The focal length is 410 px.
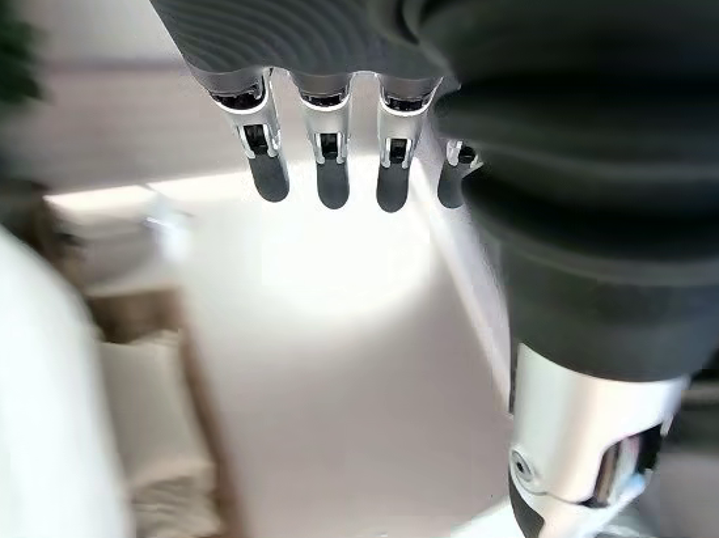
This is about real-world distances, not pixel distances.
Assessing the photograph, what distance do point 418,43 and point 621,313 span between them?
0.06m

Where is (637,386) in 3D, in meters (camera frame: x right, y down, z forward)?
(0.055, 0.023, 0.081)

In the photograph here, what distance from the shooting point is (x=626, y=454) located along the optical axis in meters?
0.10

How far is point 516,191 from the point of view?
0.07 metres

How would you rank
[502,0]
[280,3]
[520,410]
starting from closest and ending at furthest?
[502,0] → [280,3] → [520,410]

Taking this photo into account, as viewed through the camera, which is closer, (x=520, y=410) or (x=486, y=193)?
(x=486, y=193)

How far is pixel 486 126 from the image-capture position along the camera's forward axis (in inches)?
2.50

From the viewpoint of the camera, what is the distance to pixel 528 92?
0.06 m

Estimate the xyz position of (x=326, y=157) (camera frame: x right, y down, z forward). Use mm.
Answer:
(-14, -46, 173)

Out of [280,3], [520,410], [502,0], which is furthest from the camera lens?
[520,410]

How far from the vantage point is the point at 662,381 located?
0.08 m

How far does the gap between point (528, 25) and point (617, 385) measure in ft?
0.22

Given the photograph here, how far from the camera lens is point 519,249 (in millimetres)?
73

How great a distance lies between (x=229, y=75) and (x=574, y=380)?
0.355 feet

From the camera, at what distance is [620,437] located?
92mm

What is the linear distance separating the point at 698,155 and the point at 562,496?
97 mm

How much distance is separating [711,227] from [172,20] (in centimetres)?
10.0

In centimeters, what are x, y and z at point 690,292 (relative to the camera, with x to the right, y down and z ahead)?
(5.2, 0.4, 6.6)

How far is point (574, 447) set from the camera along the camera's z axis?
9.7cm

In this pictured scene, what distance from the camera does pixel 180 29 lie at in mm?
85

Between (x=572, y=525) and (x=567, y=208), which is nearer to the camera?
(x=567, y=208)

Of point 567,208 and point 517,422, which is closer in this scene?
point 567,208

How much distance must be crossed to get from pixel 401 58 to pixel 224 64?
0.04 meters
